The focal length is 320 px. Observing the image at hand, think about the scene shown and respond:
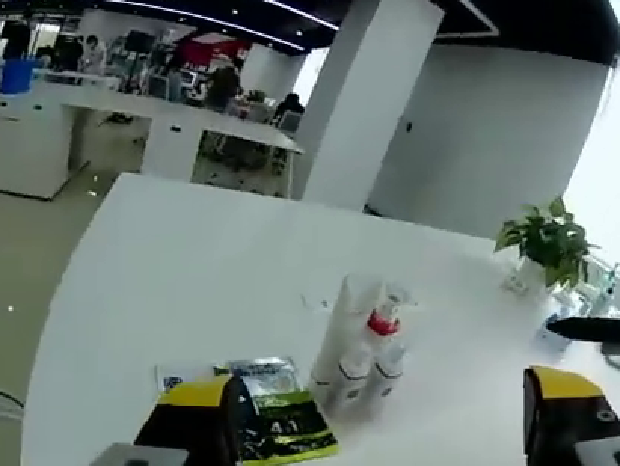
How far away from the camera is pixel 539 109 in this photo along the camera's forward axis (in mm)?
2090

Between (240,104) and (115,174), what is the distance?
4.797ft

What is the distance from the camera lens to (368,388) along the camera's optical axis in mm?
349

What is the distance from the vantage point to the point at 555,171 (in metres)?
1.96

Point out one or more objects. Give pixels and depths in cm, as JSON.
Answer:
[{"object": "white pillar", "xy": [364, 92], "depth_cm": 255.3}, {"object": "potted plant", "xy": [548, 245], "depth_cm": 84.6}, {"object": "white table", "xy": [181, 287], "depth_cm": 50.4}]

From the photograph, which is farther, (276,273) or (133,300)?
(276,273)

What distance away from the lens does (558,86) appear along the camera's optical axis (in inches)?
75.13

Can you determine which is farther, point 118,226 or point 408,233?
point 408,233

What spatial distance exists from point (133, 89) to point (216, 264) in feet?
16.55

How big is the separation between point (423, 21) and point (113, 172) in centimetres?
321.5

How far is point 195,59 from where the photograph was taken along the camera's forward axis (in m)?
3.98

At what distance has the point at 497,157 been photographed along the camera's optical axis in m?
2.47

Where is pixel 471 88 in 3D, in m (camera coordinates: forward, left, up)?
(2.768, -1.615, 1.540)

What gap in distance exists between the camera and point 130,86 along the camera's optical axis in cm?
412.8

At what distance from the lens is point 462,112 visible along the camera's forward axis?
2.85m

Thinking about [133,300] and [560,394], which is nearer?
[560,394]

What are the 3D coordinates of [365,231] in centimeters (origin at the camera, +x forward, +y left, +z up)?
(105.4, -18.6, 0.5)

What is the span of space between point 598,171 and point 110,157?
458.9cm
